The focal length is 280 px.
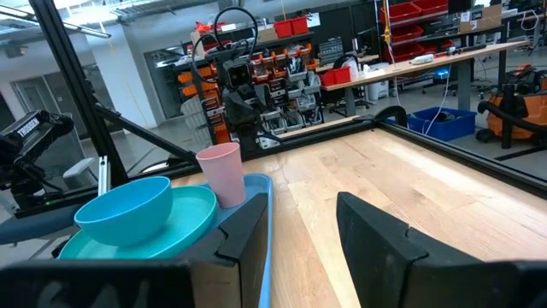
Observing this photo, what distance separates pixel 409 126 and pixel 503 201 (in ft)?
8.896

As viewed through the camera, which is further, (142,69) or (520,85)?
(142,69)

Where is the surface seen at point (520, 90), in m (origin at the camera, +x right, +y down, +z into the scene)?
(1.900, -0.505, 2.114)

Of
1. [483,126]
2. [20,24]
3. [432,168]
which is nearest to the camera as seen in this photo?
[432,168]

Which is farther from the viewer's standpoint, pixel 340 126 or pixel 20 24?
pixel 20 24

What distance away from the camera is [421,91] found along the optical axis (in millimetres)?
4178

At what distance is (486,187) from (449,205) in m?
0.075

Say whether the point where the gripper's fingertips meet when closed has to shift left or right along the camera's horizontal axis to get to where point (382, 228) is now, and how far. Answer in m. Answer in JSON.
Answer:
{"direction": "right", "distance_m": 0.018}

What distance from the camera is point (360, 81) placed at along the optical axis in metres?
2.303

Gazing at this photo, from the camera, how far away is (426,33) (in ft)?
13.827

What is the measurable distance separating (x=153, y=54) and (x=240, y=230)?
19.213 feet

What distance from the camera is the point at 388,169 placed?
0.533 meters

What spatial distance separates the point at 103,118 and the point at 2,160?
10.29 inches

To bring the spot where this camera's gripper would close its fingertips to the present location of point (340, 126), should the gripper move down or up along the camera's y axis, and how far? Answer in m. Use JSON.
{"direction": "up", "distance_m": 0.106}

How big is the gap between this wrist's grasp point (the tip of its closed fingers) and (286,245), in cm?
30.0

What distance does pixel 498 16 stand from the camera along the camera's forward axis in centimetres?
328.4

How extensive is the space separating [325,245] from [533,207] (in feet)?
0.893

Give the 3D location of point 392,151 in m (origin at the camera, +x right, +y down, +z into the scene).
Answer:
(0.258, -0.008, 0.603)

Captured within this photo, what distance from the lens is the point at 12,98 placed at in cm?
444.3

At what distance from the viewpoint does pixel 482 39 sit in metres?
3.515

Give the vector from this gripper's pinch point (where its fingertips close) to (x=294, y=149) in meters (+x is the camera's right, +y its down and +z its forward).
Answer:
(0.043, -0.036, 0.655)

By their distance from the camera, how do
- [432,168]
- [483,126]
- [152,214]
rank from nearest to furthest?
[152,214], [432,168], [483,126]

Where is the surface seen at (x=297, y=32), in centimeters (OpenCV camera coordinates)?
(18.4, -98.6, 219.9)

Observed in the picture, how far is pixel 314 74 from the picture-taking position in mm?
2270

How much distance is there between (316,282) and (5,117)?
6099 mm

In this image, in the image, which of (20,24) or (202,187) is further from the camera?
(20,24)

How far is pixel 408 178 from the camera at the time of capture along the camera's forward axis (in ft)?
1.599
